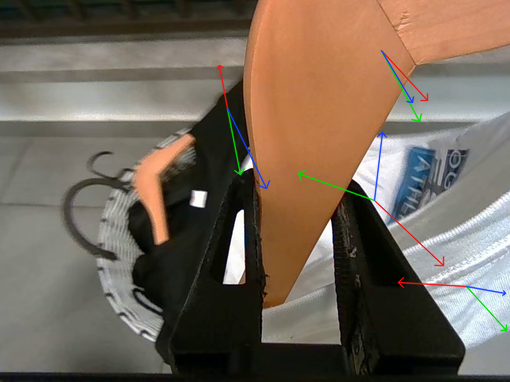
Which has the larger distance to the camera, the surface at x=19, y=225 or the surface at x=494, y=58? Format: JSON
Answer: {"answer": "surface at x=19, y=225"}
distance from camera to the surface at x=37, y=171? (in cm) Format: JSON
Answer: {"answer_cm": 104.5}
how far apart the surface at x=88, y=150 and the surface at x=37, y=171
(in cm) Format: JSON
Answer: {"answer_cm": 16.4}
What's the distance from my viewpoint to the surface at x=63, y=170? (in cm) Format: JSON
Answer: {"answer_cm": 103.2}
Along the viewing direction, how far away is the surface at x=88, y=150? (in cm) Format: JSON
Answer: {"answer_cm": 104.7}
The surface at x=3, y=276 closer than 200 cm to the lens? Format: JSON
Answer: {"answer": true}
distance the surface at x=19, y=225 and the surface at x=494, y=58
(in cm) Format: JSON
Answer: {"answer_cm": 121.5}
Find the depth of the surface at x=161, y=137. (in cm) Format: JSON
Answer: {"answer_cm": 102.4}
